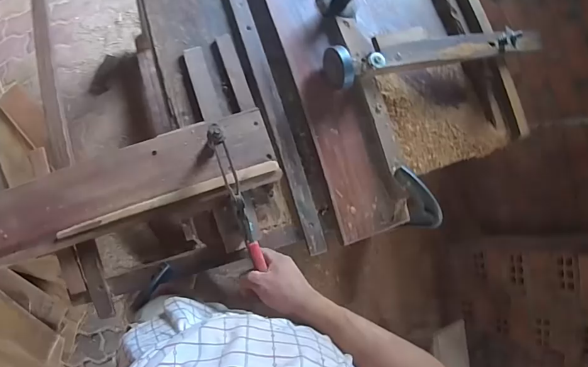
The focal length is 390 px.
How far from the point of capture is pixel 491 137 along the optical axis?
0.813m

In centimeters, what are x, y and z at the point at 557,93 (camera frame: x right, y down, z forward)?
(98.6, -33.2, 117.2)

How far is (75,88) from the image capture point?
1.272 m

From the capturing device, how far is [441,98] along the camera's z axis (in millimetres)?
799

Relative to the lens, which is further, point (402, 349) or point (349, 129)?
point (349, 129)

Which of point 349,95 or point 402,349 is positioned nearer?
point 402,349

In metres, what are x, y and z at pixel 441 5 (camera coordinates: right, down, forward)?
(0.364, -0.429, 0.821)

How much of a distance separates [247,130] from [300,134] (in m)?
0.107

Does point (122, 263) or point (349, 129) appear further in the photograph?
point (122, 263)

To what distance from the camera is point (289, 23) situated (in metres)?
0.697

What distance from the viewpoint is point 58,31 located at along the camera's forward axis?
1.264 metres

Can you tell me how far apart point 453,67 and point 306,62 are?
377 millimetres

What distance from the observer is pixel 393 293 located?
5.117 ft

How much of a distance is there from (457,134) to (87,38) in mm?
1355

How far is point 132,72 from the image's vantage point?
1306mm

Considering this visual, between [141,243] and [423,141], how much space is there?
3.176 ft

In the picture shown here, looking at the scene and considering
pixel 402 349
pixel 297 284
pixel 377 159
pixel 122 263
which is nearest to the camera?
pixel 402 349

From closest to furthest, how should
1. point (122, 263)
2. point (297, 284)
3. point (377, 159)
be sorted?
point (297, 284), point (377, 159), point (122, 263)

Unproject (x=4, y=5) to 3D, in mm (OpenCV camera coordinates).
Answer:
(-1246, -792, 1211)

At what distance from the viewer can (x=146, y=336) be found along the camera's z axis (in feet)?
1.596

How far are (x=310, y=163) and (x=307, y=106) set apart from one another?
0.104 meters

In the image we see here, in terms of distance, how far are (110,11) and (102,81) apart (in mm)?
324

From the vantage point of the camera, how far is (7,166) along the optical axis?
3.800ft
